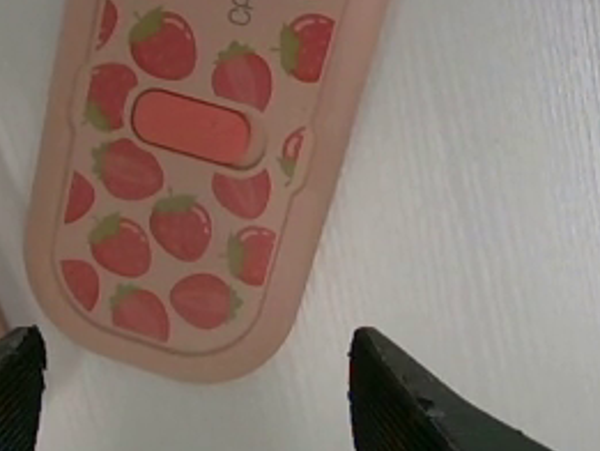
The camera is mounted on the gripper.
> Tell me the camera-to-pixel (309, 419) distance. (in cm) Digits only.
33.7
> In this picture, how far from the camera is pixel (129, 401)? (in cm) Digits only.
34.5
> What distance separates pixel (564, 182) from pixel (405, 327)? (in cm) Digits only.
7.2
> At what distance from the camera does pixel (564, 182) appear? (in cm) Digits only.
29.8
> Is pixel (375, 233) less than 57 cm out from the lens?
yes
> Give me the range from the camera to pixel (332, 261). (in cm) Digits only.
31.7
